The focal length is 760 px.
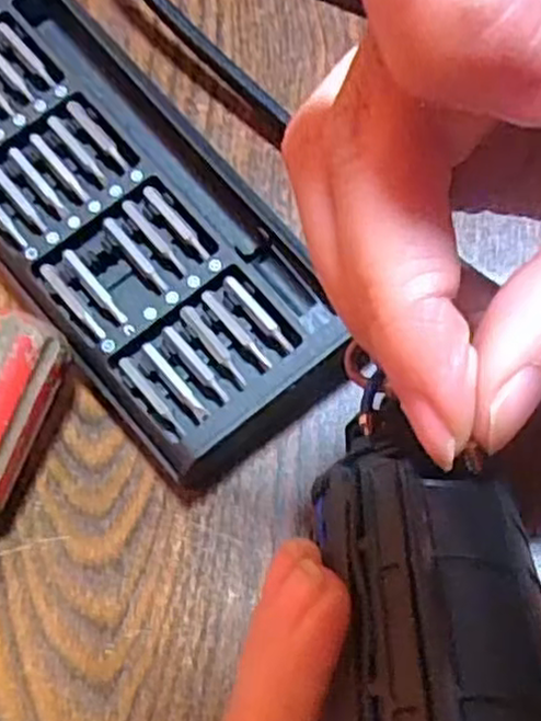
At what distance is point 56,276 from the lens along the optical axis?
8.80 inches

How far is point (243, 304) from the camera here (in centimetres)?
21.3

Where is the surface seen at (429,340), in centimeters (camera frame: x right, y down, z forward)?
(2.2, -0.2, 10.5)

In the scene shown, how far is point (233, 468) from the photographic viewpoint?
8.17 inches

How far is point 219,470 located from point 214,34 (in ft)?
0.453

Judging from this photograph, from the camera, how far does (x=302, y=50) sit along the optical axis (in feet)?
0.863

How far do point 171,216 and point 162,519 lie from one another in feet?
0.264

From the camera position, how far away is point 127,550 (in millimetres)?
201

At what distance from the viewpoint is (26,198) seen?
0.238 meters

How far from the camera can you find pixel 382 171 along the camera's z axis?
0.106 metres

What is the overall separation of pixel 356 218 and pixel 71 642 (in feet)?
0.452

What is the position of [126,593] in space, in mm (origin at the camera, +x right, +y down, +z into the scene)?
(-37, 61, 196)

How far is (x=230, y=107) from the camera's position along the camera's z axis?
257 millimetres

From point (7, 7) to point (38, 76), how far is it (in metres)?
0.022

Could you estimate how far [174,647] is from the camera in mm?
187

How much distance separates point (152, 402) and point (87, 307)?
32mm

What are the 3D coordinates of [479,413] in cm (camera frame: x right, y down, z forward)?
(2.9, 0.8, 10.4)

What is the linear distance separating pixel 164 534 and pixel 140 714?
4.7 centimetres
